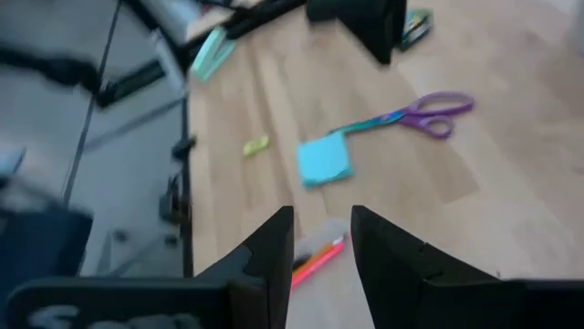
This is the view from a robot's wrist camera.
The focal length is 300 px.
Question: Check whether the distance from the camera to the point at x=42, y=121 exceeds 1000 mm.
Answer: yep

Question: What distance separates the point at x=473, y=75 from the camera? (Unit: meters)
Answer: 0.439 m from the camera.

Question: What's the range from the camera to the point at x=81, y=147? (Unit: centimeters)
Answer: That's 233.3 cm.

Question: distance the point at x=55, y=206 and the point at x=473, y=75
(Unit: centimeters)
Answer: Roughly 144.0 cm.

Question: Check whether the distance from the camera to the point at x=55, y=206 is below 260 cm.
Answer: yep

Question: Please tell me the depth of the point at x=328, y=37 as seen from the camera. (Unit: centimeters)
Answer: Estimated at 60.1 cm.

